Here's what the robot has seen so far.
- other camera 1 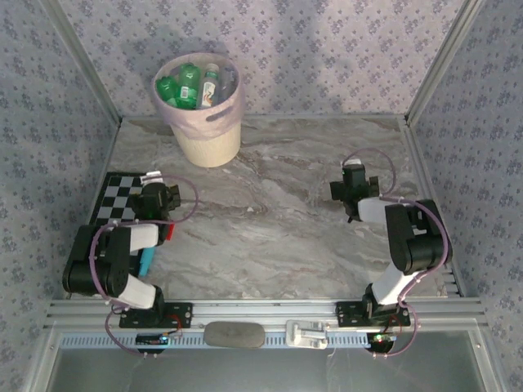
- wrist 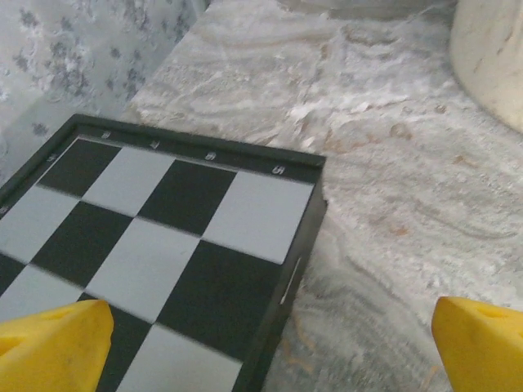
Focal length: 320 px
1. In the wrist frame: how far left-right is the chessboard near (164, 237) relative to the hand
4.9 cm left
